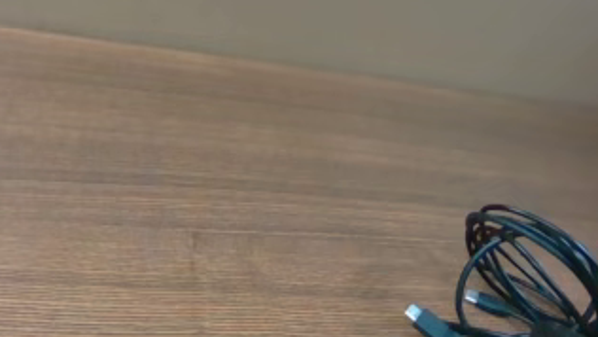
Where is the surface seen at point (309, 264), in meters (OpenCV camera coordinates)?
(0.005, 0.060, 0.395)

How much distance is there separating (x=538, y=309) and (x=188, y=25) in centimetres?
40.5

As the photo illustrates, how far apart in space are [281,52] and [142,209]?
0.31 meters

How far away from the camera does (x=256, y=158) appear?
0.48 meters

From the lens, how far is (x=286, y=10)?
0.63 meters

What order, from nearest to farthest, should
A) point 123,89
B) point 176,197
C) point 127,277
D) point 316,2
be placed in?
point 127,277 → point 176,197 → point 123,89 → point 316,2

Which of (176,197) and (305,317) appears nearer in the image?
(305,317)

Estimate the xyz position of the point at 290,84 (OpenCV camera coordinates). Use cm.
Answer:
(-1.0, -8.5, 61.4)

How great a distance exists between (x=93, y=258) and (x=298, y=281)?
0.12m

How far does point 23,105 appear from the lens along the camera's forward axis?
17.83 inches

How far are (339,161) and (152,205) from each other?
17.3cm

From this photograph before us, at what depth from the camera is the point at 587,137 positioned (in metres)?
0.70

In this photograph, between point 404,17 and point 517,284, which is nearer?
point 517,284

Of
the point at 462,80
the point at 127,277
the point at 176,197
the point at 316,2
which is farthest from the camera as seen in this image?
the point at 462,80

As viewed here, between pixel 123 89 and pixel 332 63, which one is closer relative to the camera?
pixel 123 89

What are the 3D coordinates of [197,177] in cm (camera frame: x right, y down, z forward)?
(-7.4, 0.6, 44.0)

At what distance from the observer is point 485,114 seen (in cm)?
68.1

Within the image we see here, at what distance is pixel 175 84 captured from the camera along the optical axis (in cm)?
54.9

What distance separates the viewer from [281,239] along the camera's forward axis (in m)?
0.41

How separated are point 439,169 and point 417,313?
230mm

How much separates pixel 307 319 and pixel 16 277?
6.35 inches

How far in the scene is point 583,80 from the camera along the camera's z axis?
2.507 ft

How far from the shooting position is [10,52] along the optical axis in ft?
1.70
